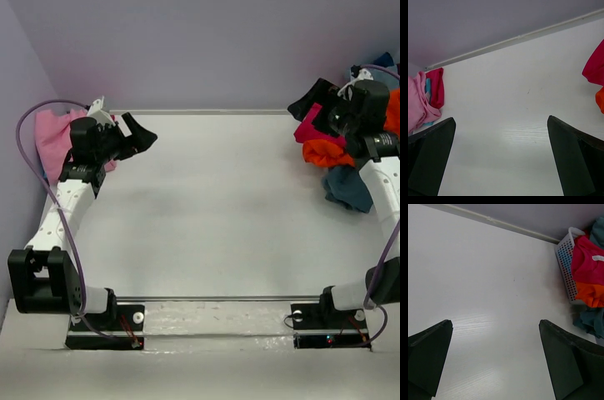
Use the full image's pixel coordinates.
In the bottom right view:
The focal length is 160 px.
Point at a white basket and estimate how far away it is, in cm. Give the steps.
Position in the image: (564, 265)
Edge pixels: (569, 301), (570, 227)
Apparent size = √((570 - 569)² + (301 - 227)²) = 74 px
Physical size ≈ 30.2 cm
Depth = focal length × physical size / apparent size = 160 × 30.2 / 74 = 65.3 cm
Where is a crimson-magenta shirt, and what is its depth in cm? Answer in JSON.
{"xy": [599, 269], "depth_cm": 54.6}
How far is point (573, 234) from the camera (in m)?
0.676
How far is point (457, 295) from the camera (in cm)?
39.3
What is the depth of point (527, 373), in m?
0.465
